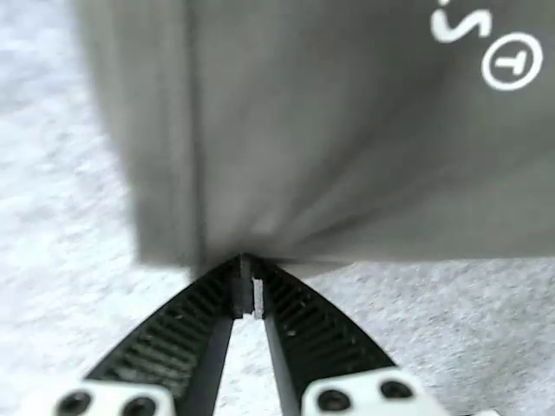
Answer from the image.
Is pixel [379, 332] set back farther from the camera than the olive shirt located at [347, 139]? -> yes
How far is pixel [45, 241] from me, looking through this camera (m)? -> 0.120 m
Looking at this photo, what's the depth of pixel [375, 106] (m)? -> 0.117 m
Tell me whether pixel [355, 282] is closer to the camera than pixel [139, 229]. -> no
